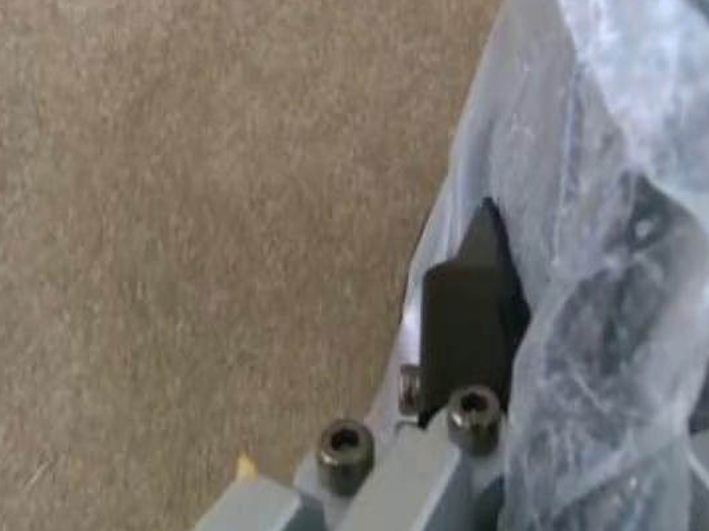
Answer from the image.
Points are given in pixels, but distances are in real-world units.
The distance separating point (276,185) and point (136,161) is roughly 91 millimetres.
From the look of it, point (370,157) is 428 millimetres from the camera.
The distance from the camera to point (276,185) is 427 millimetres.
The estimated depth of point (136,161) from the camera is 436 millimetres.
